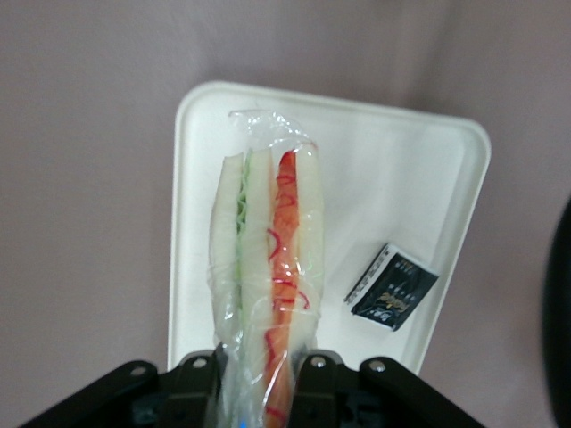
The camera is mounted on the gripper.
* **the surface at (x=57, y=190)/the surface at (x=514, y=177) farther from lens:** surface at (x=514, y=177)
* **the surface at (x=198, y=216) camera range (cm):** 29.3
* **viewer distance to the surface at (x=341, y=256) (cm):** 32.3
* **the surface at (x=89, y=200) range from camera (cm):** 28.0
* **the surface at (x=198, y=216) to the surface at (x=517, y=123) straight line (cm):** 29.1
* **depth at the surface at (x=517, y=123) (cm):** 30.2
